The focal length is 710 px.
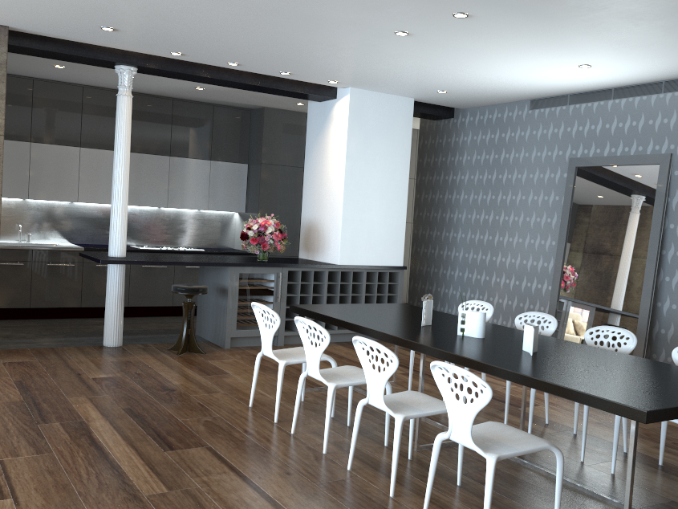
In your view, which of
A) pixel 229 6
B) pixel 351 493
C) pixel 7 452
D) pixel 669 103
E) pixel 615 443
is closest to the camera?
pixel 351 493

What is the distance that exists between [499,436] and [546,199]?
4914mm

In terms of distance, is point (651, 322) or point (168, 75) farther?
point (168, 75)

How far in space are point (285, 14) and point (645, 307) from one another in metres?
4.27

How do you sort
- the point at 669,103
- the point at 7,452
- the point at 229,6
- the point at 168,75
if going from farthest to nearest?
the point at 168,75 > the point at 669,103 > the point at 229,6 > the point at 7,452

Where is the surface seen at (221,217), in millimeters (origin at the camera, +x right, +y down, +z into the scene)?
(-1780, -552, 10737)

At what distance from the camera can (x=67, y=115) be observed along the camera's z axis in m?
9.14

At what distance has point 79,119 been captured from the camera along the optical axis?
30.2ft

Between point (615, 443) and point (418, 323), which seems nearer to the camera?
point (615, 443)

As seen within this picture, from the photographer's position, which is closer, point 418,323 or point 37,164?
point 418,323

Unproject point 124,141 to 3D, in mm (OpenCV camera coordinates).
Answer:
(-2206, -1161, 7321)

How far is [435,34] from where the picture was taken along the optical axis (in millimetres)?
5685

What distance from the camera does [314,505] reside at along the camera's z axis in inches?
146

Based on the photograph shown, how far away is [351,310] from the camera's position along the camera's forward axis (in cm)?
591

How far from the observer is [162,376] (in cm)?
628

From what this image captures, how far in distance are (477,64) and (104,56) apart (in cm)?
364

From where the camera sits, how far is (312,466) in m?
4.27

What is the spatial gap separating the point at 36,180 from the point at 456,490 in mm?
7081

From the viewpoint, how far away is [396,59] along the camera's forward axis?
21.8 ft

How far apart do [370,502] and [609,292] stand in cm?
429

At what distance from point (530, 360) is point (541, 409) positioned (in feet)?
6.54

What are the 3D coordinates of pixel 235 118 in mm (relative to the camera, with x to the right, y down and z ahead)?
(-1506, -1980, 10346)

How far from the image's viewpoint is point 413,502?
3.81 meters
